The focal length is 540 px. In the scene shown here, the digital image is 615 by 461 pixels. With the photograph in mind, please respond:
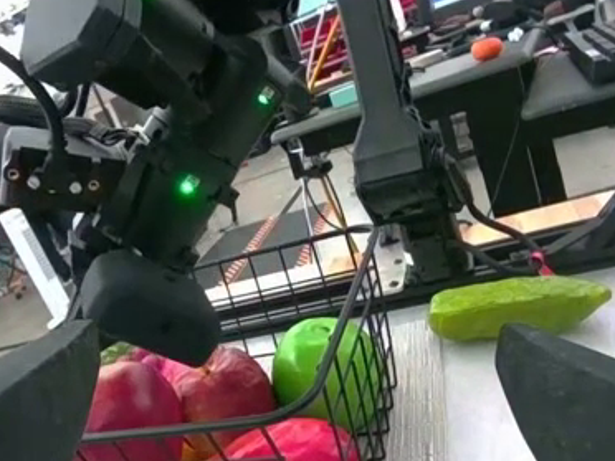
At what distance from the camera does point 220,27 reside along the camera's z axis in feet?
0.884

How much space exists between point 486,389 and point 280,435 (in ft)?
0.512

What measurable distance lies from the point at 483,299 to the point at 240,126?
0.814ft

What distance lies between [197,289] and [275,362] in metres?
0.146

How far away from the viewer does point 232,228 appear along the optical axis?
3.917m

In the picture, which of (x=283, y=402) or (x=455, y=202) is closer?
(x=283, y=402)

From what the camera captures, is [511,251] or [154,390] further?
[511,251]

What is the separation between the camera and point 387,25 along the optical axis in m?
0.475

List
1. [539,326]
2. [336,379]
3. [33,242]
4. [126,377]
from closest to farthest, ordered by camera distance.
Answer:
[126,377] → [336,379] → [539,326] → [33,242]

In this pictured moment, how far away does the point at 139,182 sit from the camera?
26.0 centimetres

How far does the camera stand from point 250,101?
0.267 m

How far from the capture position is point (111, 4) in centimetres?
19.9

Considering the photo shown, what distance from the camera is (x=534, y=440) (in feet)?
0.323

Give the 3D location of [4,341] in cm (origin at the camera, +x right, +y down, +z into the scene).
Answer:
(-214.0, 78.0, 353.9)

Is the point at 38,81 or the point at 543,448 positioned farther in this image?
the point at 38,81

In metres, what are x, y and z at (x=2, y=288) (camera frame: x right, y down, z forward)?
(-2.792, 0.526, 4.610)

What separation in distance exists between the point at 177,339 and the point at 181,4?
0.145 meters

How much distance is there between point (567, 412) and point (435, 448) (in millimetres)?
275

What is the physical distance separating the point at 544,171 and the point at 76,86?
86.4 cm

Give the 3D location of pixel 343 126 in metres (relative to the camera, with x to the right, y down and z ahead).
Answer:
(0.059, -0.183, 0.966)

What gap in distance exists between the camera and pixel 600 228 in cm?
47.2

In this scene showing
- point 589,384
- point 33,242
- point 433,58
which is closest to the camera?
point 589,384

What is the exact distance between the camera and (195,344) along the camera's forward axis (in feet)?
0.761
